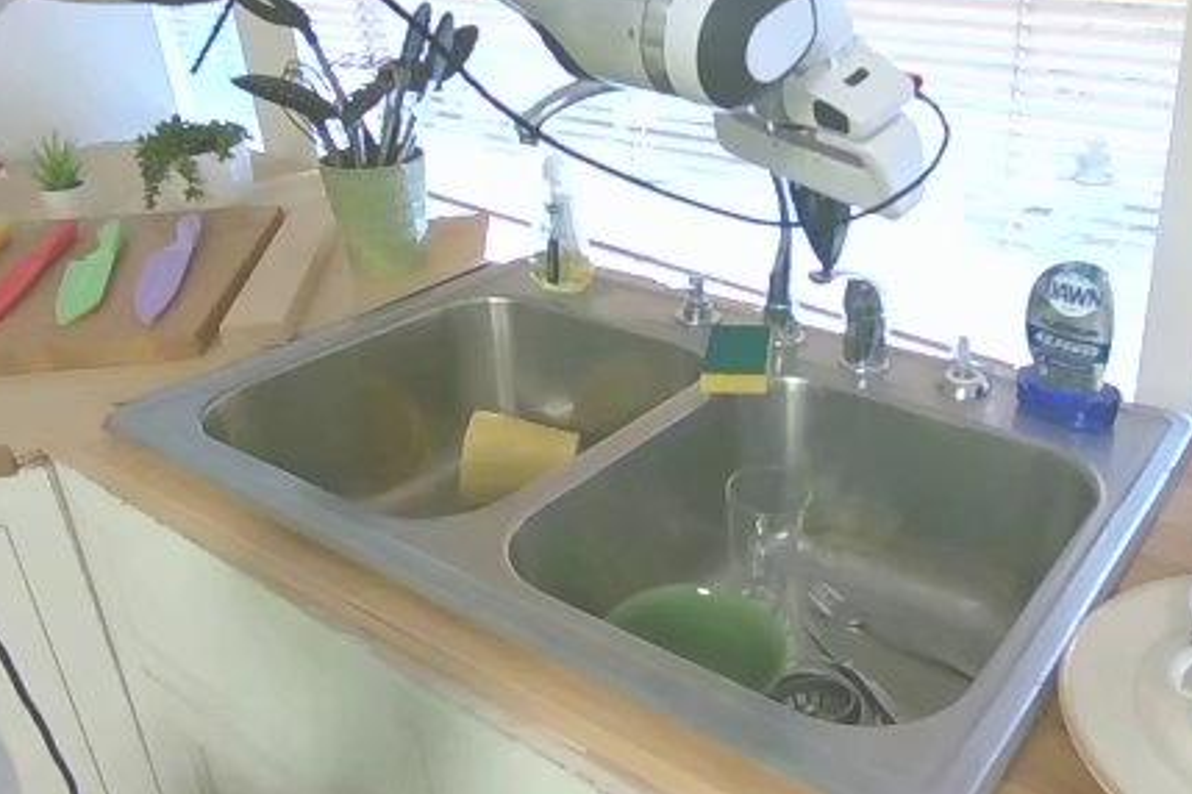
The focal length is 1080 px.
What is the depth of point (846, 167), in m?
0.812
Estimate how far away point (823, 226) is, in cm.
89.5
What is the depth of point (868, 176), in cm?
79.8
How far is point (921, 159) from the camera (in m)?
0.796
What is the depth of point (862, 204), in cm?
82.3
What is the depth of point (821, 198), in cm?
87.4
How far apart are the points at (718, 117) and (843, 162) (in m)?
0.139
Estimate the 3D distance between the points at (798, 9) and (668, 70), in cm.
9.3
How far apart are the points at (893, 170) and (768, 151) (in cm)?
13.4
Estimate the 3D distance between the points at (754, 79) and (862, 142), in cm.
11.7
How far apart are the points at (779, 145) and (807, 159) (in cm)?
3.0
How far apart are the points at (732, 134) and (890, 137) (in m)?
0.172
